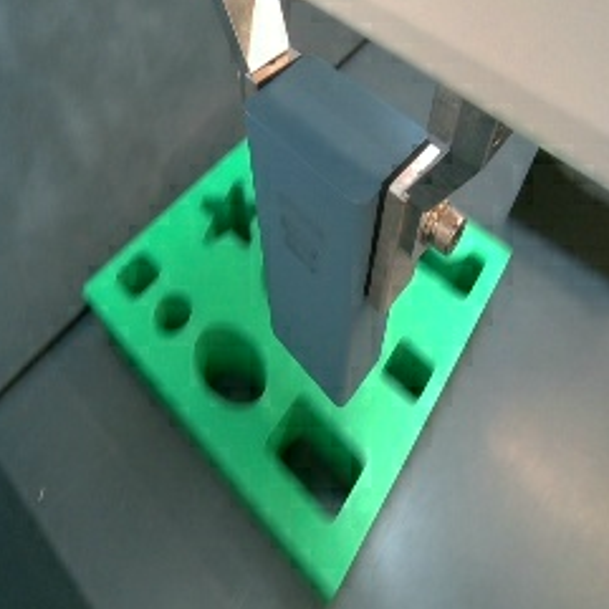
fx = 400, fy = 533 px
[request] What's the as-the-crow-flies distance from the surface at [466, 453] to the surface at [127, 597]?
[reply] 23.7 centimeters.
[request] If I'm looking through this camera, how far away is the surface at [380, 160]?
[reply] 11.1 centimeters.
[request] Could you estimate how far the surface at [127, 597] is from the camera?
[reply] 24.1 centimeters.
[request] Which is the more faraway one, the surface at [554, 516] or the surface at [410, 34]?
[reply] The surface at [554, 516].
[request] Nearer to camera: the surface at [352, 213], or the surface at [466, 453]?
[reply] The surface at [352, 213].
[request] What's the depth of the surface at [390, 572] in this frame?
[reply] 24.9 centimeters.
